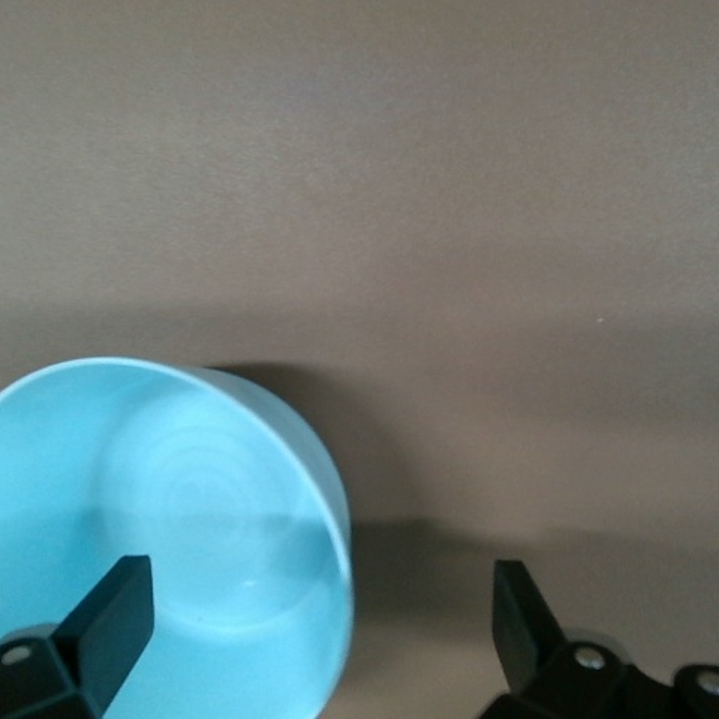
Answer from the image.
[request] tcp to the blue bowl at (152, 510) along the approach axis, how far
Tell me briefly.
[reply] To be level with the blue bowl at (152, 510), the gripper must still advance 3.2 centimeters.
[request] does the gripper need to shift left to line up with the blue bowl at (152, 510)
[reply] Yes
